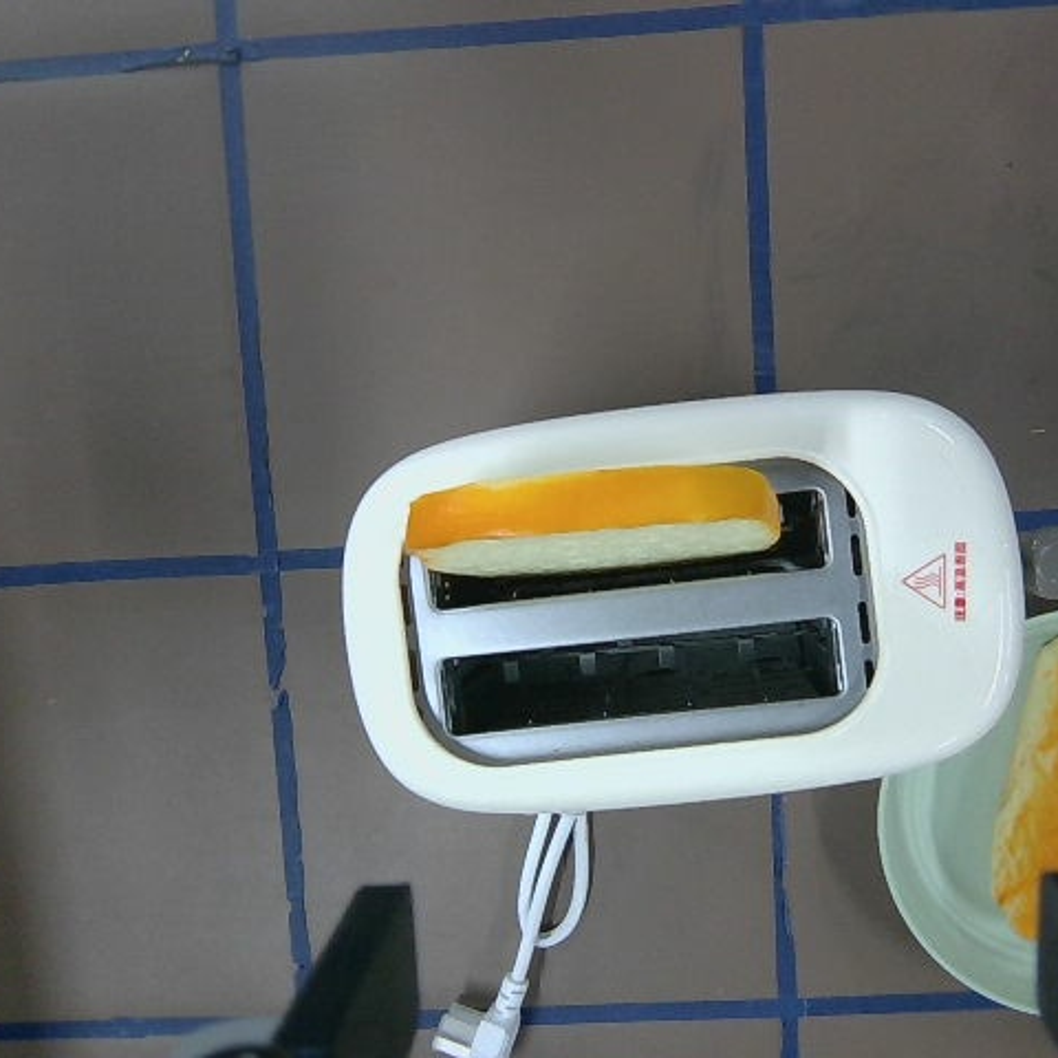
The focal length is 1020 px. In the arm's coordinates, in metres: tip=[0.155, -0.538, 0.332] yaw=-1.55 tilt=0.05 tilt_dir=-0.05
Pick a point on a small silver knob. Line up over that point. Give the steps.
Small silver knob: pixel (1054, 565)
Spot straight below the gripper: (680, 679)
Error right in the image ≈ 0.189 m
Error up in the image ≈ 0.025 m
Image right, in the arm's axes = (cos(yaw), sin(yaw)) = (cos(-1.55), sin(-1.55)) = (0.021, -1.000)
Image up, in the arm's axes = (-sin(yaw), cos(yaw)) = (1.000, 0.021)
Move = error right × image right + error up × image up = 0.189 × (0.021, -1.000) + 0.025 × (1.000, 0.021) = (0.029, -0.188) m
New position = tip + move = (0.155, -0.538) + (0.029, -0.188) = (0.184, -0.726) m
Length of the move = √(0.029² + (-0.188)²) = 0.190 m
Lined up to begin with (within 0.02 m)? 0.190 ≥ 0.02, so no
